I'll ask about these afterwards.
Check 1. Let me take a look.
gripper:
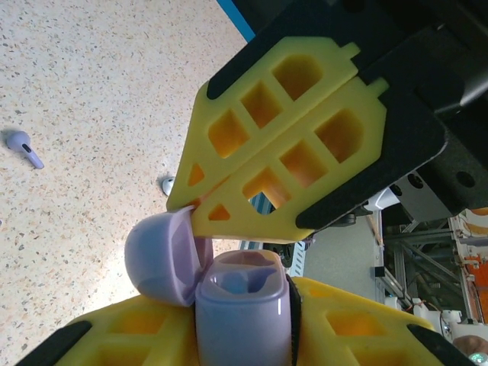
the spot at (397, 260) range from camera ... 3.460 m
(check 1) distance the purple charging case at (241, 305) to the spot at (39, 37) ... 0.323 m
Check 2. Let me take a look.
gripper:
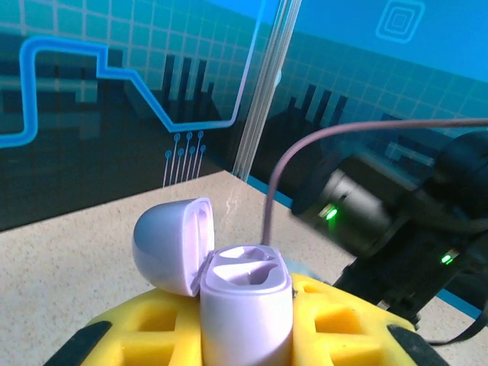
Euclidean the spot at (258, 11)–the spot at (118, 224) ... 0.556 m
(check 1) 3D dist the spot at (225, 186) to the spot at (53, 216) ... 0.228 m
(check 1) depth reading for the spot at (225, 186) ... 0.080 m
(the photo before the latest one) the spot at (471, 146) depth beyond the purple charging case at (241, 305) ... 0.028 m
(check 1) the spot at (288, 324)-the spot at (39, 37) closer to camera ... the spot at (288, 324)
